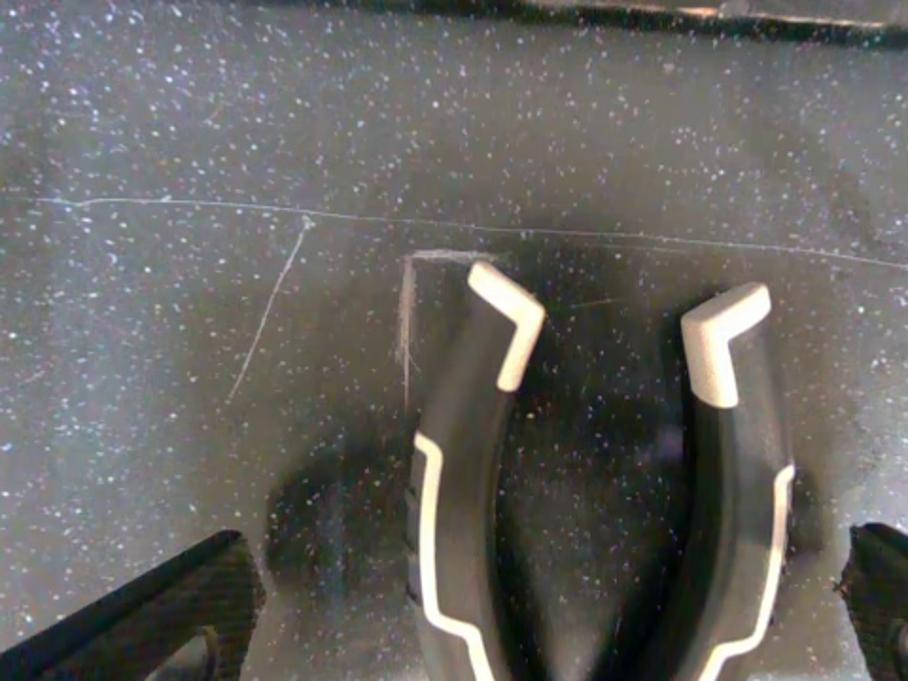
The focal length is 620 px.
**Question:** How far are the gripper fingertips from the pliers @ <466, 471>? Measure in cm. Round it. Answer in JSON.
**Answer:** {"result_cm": 2}

